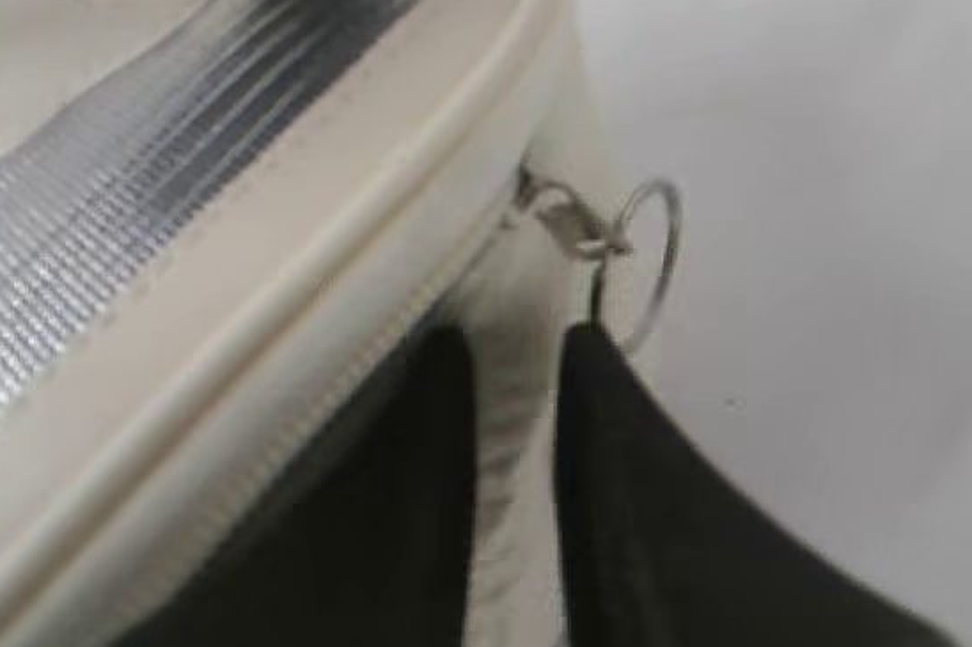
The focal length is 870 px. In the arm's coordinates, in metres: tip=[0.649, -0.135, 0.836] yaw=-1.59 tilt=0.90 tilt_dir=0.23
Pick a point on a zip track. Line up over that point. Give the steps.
Zip track: pixel (291, 417)
Spot straight below the gripper: (585, 453)
Error right in the picture ≈ -0.012 m
Error up in the picture ≈ -0.009 m, ignoring height (the point only appears above the landing spot because of the viewpoint)
Picture right, in the arm's axes = (cos(yaw), sin(yaw)) = (cos(-1.59), sin(-1.59)) = (-0.019, -1.000)
Picture up, in the arm's axes = (-sin(yaw), cos(yaw)) = (1.000, -0.019)
Move = error right · picture right + error up · picture up = -0.012 · (-0.019, -1.000) + (-0.009) · (1.000, -0.019) = (-0.009, 0.012) m
Goal = tip + move = (0.649, -0.135) + (-0.009, 0.012) = (0.640, -0.123) m
Length of the move = √((-0.009)² + 0.012²) = 0.015 m
Lined up before the move (within 0.02 m)? 0.015 < 0.02, so yes
